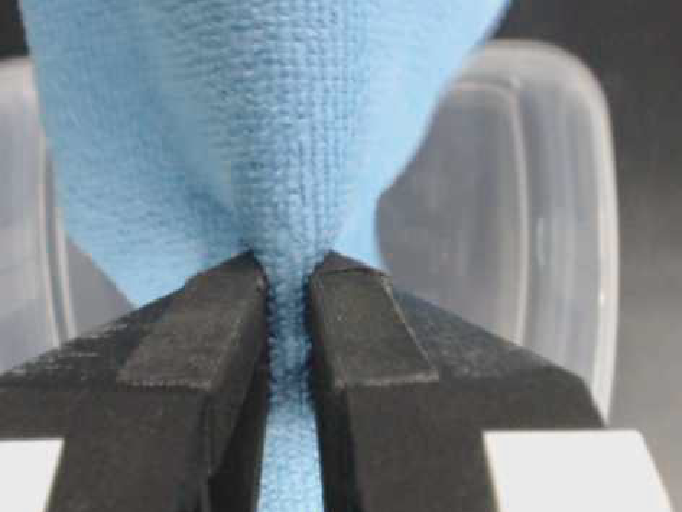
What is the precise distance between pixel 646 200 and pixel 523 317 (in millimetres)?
62

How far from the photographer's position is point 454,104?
33.8cm

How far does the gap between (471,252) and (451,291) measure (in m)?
0.017

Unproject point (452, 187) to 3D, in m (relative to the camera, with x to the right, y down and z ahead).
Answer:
(0.042, -0.026, 0.343)

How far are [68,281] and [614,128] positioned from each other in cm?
21.1

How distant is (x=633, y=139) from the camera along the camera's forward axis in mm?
337

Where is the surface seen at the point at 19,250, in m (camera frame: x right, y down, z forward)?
(-0.117, -0.002, 0.330)

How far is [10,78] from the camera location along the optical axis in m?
0.308

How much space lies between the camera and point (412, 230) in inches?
13.58

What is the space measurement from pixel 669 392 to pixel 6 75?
268mm

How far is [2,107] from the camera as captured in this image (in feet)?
1.018

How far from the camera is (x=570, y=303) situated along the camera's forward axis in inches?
13.44

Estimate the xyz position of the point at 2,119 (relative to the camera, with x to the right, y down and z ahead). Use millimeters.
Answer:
(-117, -47, 311)

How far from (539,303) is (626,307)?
0.033 m

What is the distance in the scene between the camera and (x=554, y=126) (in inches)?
12.96

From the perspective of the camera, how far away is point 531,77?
12.93 inches

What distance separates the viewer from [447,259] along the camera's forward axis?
0.347m

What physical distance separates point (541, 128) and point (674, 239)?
0.217 ft
